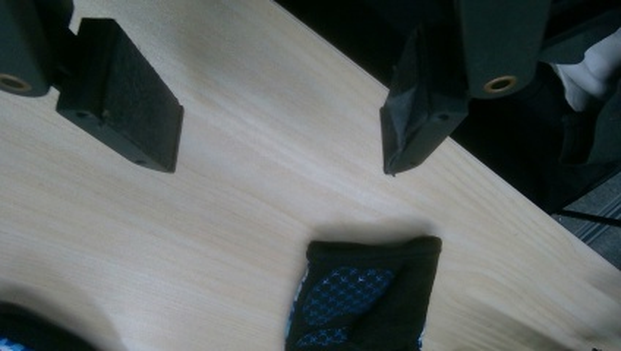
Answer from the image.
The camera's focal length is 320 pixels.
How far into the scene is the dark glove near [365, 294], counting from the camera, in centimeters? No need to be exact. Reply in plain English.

It's roughly 17 centimetres from the lens.

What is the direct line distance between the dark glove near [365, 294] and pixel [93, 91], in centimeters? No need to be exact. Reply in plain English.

About 16 centimetres, straight-line.

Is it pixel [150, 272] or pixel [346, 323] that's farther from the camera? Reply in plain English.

Pixel [346, 323] is further.

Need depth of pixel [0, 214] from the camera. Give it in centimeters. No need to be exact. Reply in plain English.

14 centimetres or so.

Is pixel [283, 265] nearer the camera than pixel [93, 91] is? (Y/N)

N

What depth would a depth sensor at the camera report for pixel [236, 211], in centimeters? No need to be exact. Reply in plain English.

I'd estimate 15 centimetres.

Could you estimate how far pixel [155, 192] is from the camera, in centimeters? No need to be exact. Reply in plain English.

14 centimetres or so.

